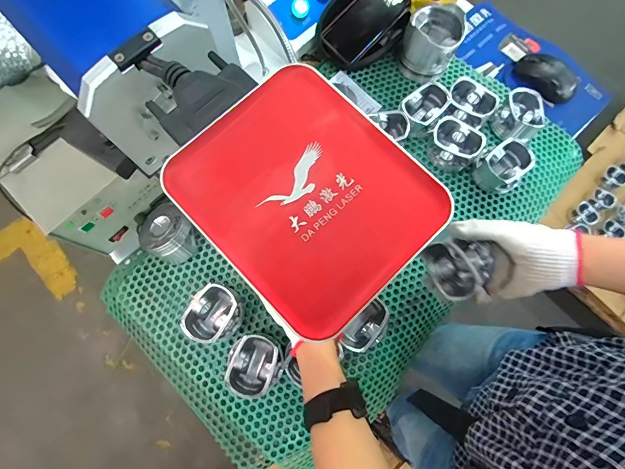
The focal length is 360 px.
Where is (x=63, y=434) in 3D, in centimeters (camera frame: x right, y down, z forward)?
(-75.8, 60.8, 109.3)

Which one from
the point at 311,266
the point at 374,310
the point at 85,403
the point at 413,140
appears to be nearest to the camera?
the point at 311,266

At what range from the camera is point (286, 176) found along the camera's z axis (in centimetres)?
17.9

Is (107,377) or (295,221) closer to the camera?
(295,221)

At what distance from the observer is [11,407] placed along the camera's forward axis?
107.1cm

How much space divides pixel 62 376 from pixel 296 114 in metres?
1.36

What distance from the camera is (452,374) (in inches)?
24.90

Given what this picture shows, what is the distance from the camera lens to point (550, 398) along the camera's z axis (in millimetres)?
256

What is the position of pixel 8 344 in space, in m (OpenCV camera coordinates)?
(-0.980, 0.353, 1.157)

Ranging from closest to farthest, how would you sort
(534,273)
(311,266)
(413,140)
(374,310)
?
(311,266) → (534,273) → (374,310) → (413,140)

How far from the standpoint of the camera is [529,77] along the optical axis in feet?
2.08

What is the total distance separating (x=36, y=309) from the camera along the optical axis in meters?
1.23

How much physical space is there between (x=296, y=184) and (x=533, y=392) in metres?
0.24

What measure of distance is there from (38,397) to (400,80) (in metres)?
1.35

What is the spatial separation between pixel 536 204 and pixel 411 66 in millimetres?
308

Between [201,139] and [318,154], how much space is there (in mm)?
61

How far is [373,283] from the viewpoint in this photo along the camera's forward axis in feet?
0.56

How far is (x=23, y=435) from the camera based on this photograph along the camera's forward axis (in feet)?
3.44

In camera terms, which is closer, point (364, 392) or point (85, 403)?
point (364, 392)

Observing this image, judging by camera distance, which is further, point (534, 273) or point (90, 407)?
point (90, 407)

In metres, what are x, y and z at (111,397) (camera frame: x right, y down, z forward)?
(-0.664, 0.537, 1.184)

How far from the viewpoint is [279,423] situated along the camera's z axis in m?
0.48

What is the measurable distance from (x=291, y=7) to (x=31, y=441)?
134.4 centimetres
